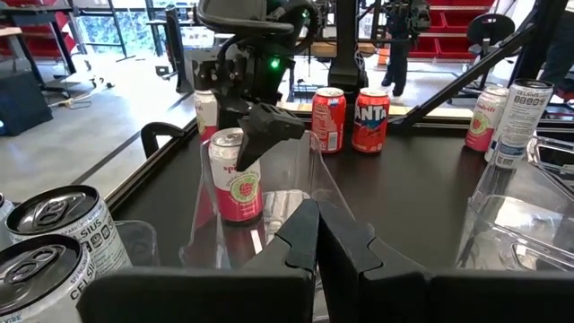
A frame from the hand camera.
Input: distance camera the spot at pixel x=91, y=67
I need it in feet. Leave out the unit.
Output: 13.2
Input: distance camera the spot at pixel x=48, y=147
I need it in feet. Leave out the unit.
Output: 8.2
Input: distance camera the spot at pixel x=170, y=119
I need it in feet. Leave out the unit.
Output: 9.7
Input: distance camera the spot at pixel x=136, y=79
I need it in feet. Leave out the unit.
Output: 13.8
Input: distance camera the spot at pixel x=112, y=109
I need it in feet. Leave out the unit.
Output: 10.6
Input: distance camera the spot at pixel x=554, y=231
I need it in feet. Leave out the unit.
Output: 1.3
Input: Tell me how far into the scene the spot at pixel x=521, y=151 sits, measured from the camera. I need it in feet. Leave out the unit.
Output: 1.7
